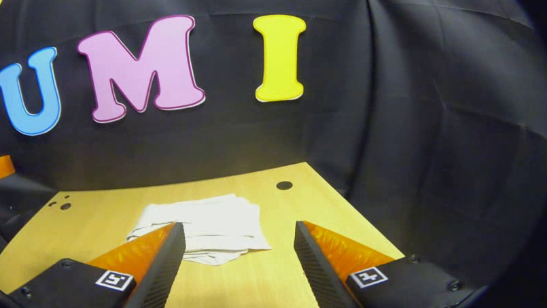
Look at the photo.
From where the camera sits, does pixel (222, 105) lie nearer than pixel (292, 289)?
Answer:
no
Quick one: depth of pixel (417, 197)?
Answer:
0.724m
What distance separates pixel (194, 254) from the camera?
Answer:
0.427m
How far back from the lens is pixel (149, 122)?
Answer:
0.563m
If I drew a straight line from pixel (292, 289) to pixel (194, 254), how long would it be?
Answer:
0.234m
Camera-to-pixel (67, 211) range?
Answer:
0.488m
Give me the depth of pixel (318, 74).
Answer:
0.678m
